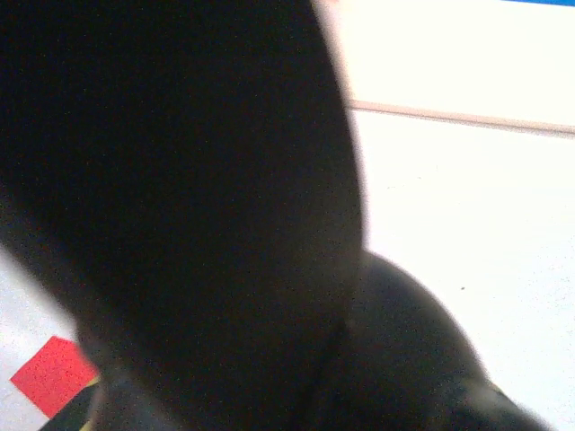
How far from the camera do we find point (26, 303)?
0.911 feet

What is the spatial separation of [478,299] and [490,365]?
54 millimetres

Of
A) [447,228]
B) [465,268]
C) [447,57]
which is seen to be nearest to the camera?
[465,268]

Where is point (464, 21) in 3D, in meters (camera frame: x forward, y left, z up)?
(0.364, -0.185, 0.202)

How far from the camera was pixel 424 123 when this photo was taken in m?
0.430

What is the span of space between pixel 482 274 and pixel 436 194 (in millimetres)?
93

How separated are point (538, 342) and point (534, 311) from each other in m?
0.027

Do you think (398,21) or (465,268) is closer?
(465,268)

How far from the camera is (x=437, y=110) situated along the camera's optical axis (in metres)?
0.449

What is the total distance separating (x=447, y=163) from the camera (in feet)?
1.282

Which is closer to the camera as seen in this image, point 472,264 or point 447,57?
point 472,264

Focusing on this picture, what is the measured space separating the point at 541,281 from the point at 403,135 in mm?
206

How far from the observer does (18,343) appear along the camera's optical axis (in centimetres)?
25.9

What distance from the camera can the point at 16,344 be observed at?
10.19 inches

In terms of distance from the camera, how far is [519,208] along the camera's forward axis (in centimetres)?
35.7

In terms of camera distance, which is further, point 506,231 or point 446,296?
point 506,231

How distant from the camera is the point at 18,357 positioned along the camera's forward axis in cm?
25.3

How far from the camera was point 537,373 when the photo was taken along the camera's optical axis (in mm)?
262

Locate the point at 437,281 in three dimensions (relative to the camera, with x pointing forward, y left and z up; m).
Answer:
(0.304, -0.132, -0.057)

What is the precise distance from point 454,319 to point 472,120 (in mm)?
285

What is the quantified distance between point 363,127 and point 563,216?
0.746 feet

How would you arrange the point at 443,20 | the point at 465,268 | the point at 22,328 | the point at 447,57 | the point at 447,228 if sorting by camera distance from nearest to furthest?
the point at 22,328, the point at 465,268, the point at 447,228, the point at 443,20, the point at 447,57

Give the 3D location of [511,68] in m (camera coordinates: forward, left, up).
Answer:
(0.395, -0.255, 0.166)
